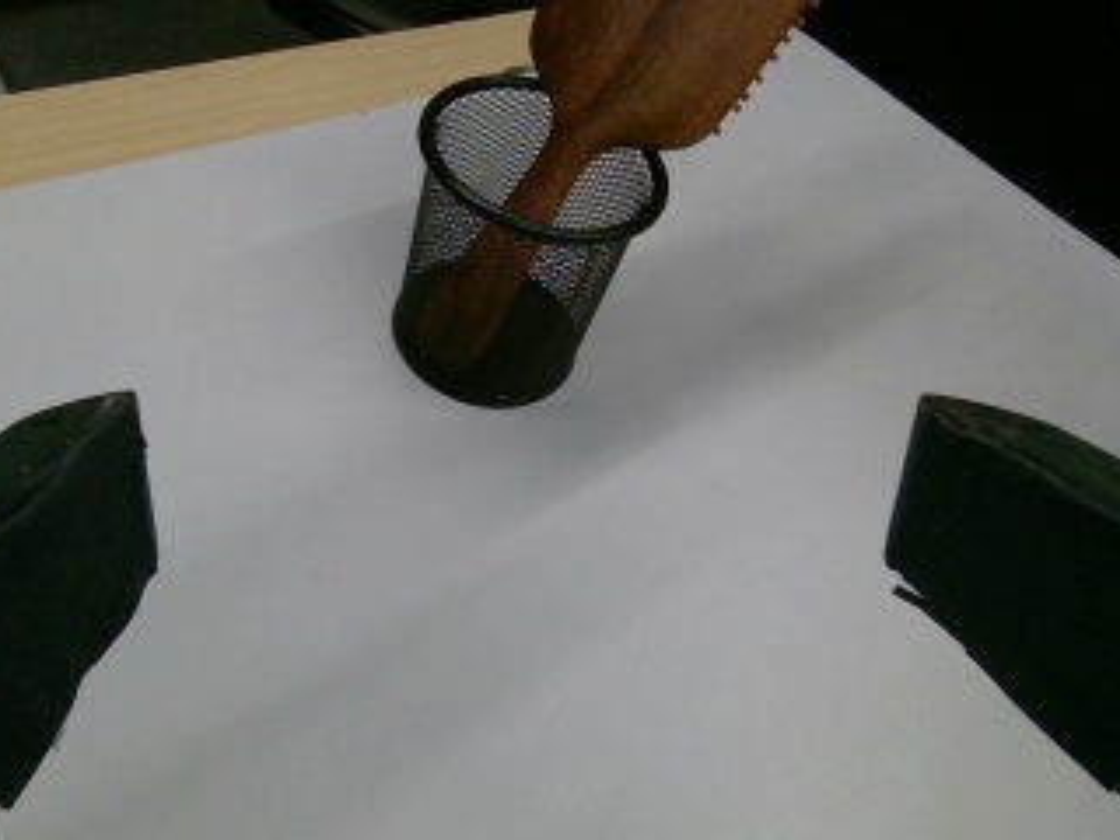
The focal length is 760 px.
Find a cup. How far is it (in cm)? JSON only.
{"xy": [484, 120], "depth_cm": 28.9}
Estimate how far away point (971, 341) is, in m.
0.413
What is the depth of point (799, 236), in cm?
43.5
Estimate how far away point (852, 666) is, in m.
0.284
